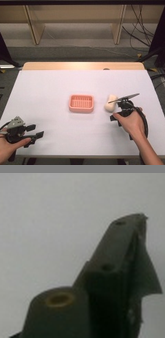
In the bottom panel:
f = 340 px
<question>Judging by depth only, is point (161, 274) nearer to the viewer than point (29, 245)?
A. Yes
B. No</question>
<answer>A</answer>
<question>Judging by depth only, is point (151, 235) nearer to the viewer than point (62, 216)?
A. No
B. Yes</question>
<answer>B</answer>
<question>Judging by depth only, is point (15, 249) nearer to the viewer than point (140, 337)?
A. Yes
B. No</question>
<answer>B</answer>
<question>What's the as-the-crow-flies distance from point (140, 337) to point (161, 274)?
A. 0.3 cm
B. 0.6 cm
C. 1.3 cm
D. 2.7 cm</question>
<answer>D</answer>
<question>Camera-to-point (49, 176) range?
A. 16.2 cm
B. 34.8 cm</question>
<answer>A</answer>
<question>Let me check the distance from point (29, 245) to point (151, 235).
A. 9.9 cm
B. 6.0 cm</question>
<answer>B</answer>
